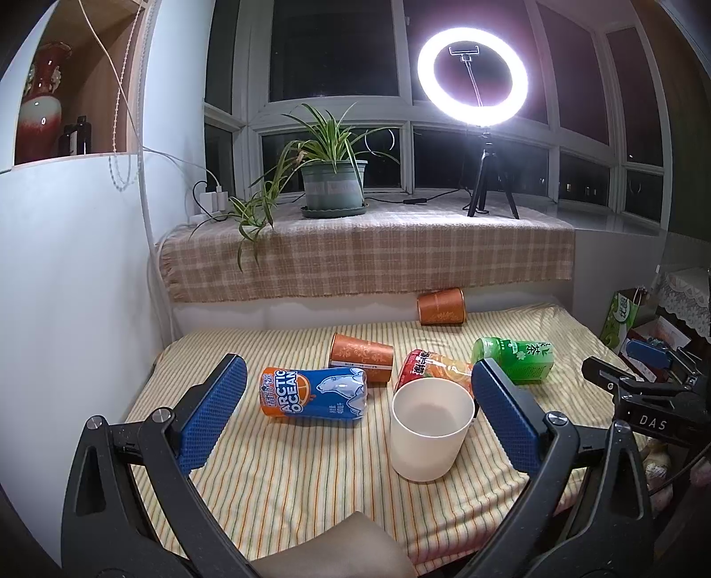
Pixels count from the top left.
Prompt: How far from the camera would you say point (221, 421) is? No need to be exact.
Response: About 83 mm

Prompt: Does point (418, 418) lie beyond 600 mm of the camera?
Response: No

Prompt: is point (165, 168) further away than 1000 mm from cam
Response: No

